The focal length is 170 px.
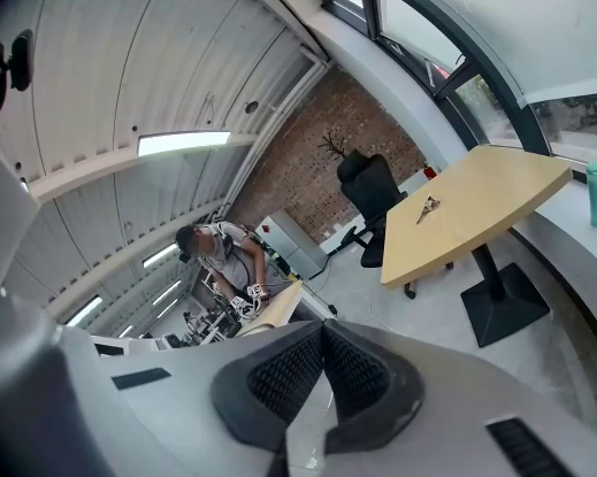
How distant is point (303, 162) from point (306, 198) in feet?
2.258

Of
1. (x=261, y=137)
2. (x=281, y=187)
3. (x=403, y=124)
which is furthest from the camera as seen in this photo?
(x=281, y=187)

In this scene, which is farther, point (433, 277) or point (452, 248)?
point (433, 277)

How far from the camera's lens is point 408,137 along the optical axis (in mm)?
2122

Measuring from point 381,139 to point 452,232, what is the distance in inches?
104.44

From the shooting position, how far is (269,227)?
335.5 centimetres

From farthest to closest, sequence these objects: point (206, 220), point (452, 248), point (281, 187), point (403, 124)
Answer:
point (206, 220)
point (281, 187)
point (403, 124)
point (452, 248)

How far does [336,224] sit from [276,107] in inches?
98.54

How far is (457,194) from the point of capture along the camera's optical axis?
1.477 feet

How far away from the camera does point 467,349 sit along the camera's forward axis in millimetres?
556

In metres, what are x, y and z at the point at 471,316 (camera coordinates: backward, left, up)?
(-0.648, -0.942, -0.452)

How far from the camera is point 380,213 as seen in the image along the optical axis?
1421 millimetres

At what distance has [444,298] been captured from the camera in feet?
2.975

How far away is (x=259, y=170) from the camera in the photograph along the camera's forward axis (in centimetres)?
352.3

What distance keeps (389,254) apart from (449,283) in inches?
34.50

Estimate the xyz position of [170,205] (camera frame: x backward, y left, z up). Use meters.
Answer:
(-2.908, 2.370, 0.597)

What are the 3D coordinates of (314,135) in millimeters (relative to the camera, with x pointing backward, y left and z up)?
(-2750, -240, 1794)

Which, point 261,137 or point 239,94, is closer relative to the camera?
point 239,94

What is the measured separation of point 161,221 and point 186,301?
3042 millimetres

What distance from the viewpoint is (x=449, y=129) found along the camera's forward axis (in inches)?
43.62

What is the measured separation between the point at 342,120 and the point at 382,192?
190.8 cm

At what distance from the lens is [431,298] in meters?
0.995

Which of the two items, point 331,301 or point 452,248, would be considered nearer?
point 452,248
